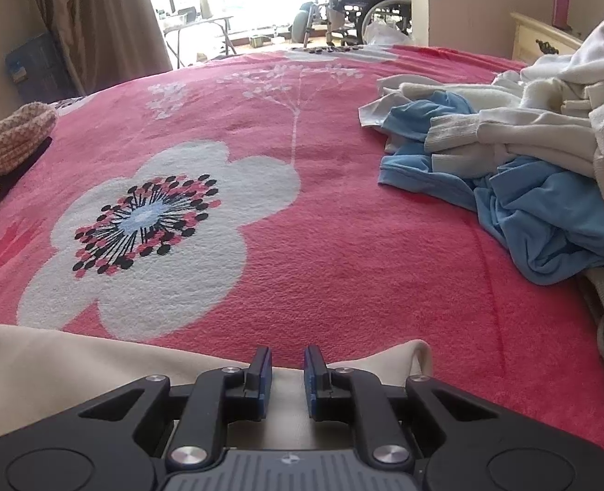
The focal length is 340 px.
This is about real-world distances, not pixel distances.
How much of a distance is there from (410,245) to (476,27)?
1543 millimetres

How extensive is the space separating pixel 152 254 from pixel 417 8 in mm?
1760

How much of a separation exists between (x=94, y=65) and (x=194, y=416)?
6.021 ft

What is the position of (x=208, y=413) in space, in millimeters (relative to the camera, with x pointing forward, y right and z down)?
(68, -21, 38)

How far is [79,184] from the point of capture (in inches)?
13.38

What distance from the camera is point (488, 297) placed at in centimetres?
18.2

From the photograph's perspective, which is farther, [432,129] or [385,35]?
[385,35]

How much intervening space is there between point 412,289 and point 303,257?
7.1 cm

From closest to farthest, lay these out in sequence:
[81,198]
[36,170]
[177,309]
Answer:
1. [177,309]
2. [81,198]
3. [36,170]

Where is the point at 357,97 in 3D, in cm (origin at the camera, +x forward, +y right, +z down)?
(40.3, 7.0, -18.8)

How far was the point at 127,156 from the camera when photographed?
0.366 metres

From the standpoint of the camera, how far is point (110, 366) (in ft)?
0.475

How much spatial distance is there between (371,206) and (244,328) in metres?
0.133

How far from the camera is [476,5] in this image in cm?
109.3

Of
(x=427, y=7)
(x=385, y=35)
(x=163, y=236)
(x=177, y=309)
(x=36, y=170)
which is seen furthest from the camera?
(x=385, y=35)

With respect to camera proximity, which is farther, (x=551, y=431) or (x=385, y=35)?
(x=385, y=35)

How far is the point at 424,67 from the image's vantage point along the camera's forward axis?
479 mm

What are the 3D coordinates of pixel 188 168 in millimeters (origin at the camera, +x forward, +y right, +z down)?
(320, -111, -77)

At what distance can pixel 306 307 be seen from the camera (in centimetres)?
19.1

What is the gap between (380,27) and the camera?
1.490 meters

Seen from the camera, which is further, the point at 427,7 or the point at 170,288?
the point at 427,7

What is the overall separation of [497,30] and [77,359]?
5.691 ft

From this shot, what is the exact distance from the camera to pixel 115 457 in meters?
0.045
